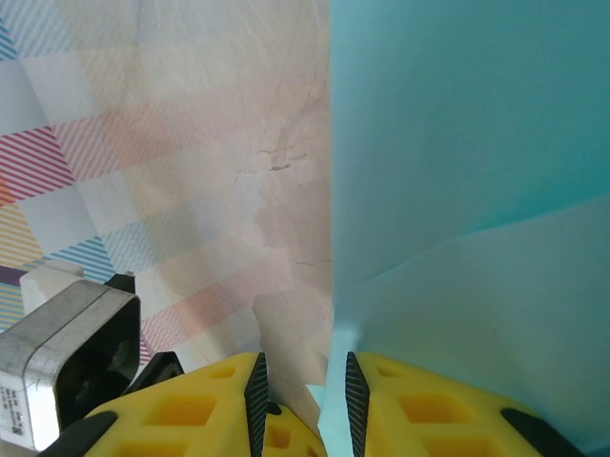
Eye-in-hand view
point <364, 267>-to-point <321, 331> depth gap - 1.1 inches
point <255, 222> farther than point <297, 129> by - 1.4 inches
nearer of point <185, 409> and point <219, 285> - point <185, 409>
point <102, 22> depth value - 6.2 inches
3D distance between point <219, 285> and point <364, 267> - 4.1 inches
